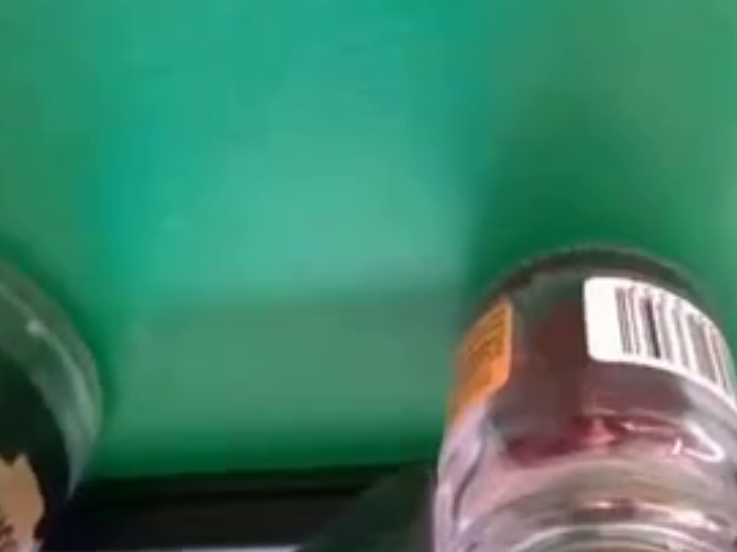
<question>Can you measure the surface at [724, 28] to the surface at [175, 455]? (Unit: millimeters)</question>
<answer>Roughly 104mm.</answer>
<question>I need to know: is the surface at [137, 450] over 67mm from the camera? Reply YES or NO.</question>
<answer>YES.</answer>
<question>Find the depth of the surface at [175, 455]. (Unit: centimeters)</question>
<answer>Roughly 14.9cm.</answer>
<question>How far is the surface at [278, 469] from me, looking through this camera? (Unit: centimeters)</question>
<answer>Roughly 14.7cm.</answer>
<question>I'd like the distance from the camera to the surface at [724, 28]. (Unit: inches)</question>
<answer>Roughly 3.9in.</answer>
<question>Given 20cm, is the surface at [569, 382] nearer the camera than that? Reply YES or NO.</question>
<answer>YES.</answer>
